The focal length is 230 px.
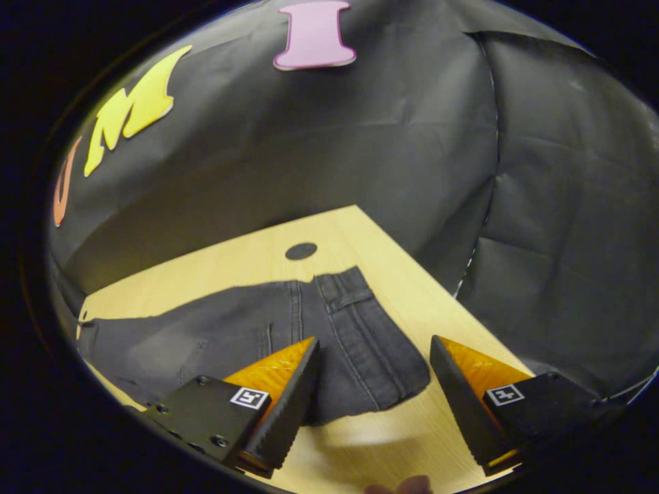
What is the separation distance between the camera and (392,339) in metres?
0.159

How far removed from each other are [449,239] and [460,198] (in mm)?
137

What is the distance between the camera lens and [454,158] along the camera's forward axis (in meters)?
0.412

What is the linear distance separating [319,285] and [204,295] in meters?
0.190

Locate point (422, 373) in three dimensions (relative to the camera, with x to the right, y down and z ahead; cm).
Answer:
(6.2, 10.5, 12.2)

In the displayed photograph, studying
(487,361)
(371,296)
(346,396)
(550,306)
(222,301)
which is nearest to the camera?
(487,361)

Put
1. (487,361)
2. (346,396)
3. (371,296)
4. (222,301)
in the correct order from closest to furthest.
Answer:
(487,361) < (346,396) < (371,296) < (222,301)

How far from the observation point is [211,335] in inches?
7.84

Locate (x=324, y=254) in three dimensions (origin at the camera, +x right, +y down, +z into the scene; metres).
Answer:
(-0.008, 0.012, 0.318)

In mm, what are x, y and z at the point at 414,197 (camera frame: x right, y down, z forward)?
(194, -133, 468)

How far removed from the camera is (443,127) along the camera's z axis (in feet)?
1.237

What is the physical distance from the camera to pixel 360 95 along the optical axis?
342mm

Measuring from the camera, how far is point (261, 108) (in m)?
0.320

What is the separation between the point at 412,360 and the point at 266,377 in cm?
10.8

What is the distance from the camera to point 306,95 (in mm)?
325

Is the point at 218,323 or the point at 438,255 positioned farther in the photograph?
the point at 438,255

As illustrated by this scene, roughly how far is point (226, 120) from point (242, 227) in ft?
0.873

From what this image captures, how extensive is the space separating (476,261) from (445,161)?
399 millimetres

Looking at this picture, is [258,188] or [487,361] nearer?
[487,361]

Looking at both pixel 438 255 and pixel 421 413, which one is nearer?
pixel 421 413

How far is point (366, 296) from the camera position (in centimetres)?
21.3

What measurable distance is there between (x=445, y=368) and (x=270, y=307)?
0.616ft

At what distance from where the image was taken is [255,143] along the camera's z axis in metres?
0.361
